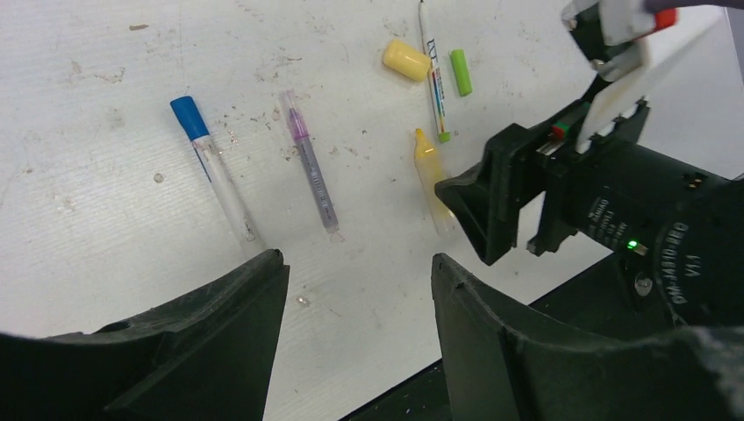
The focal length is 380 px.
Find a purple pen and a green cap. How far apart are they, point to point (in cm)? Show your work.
Purple pen: at (296, 123), depth ≈ 30.4 cm
Green cap: at (458, 54), depth ≈ 35.8 cm
Offset across the image ≈ 16.3 cm
Depth offset = 35.8 - 30.4 = 5.4 cm
Total distance = √(offset across the image² + depth offset²) = √(16.3² + 5.4²) = 17.2 cm
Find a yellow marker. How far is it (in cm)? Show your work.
Location: (427, 160)
Edges: (417, 129), (452, 232)
Size in the image = √((452 - 417)² + (232 - 129)²) = 109 px
Physical size ≈ 10.2 cm
Depth = focal length · physical size / size in the image = 380 · 10.2 / 109 = 35.6 cm
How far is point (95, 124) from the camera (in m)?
0.263
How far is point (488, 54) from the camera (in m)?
0.381
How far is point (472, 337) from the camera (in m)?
0.087
